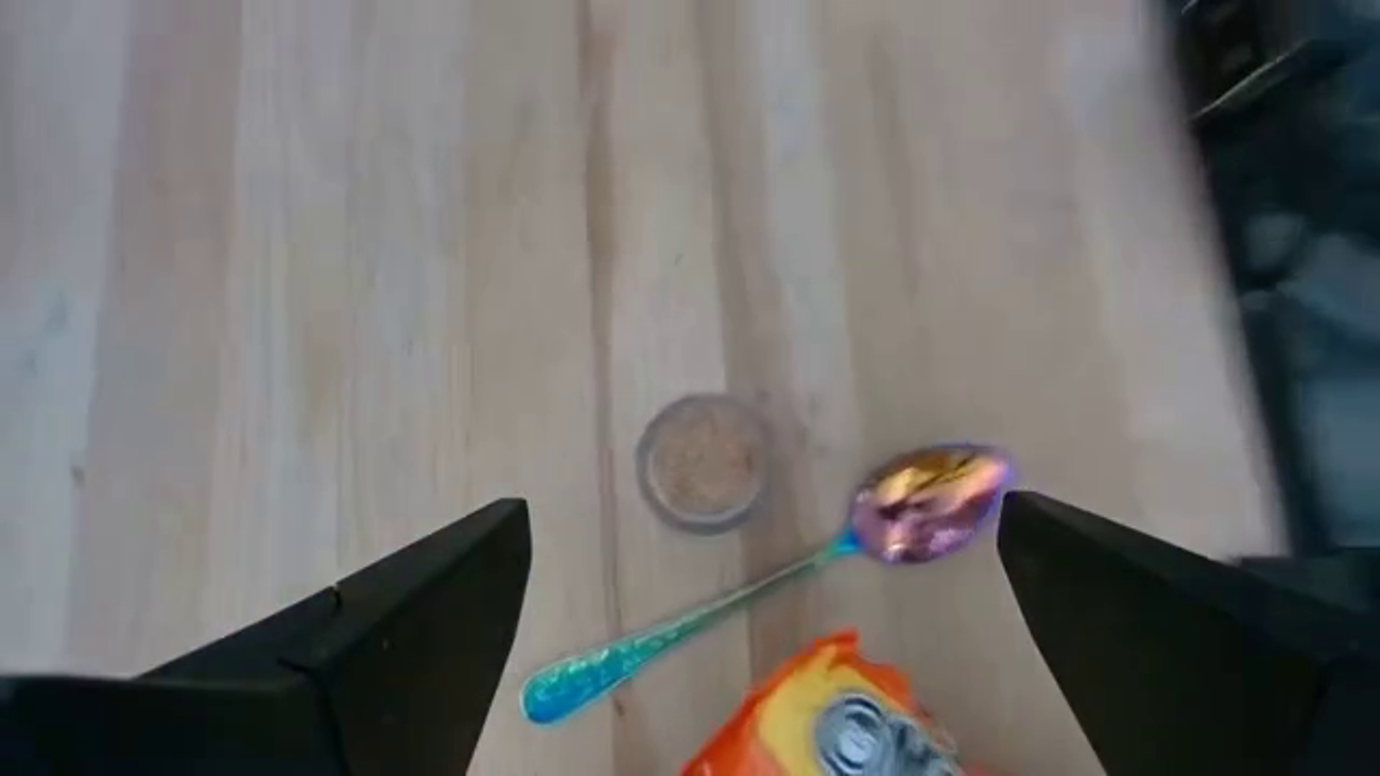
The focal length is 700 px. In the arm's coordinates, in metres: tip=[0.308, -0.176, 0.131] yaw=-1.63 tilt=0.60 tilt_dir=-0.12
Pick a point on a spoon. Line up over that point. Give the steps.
Spoon: at (863, 535)
Where the gripper would land: (709, 549)
Error right in the image ~ 0.055 m
Error up in the image ~ 0.004 m
Image right, in the arm's axes = (cos(yaw), sin(yaw)) = (cos(-1.63), sin(-1.63)) = (-0.059, -0.998)
Image up, in the arm's axes = (-sin(yaw), cos(yaw)) = (0.998, -0.059)
Move = error right * image right + error up * image up = 0.055 * (-0.059, -0.998) + 0.004 * (0.998, -0.059) = (0.001, -0.055) m
Target = tip + move = (0.308, -0.176) + (0.001, -0.055) = (0.309, -0.231) m
Length of the move = sqrt(0.001**2 + (-0.055)**2) = 0.055 m
Lined up before moving (within 0.02 m)? 0.055 >= 0.02, so no
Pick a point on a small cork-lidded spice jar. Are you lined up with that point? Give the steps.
Small cork-lidded spice jar: at (706, 458)
Where the gripper would land: (709, 549)
Error right in the image ~ -0.001 m
Error up in the image ~ 0.033 m
Image right, in the arm's axes = (cos(yaw), sin(yaw)) = (cos(-1.63), sin(-1.63)) = (-0.059, -0.998)
Image up, in the arm's axes = (-sin(yaw), cos(yaw)) = (0.998, -0.059)
Move = error right * image right + error up * image up = -0.001 * (-0.059, -0.998) + 0.033 * (0.998, -0.059) = (0.033, -0.001) m
Target = tip + move = (0.308, -0.176) + (0.033, -0.001) = (0.341, -0.177) m
Length of the move = sqrt(0.033**2 + (-0.001)**2) = 0.033 m
Lined up (within 0.02 m)? 0.033 >= 0.02, so no
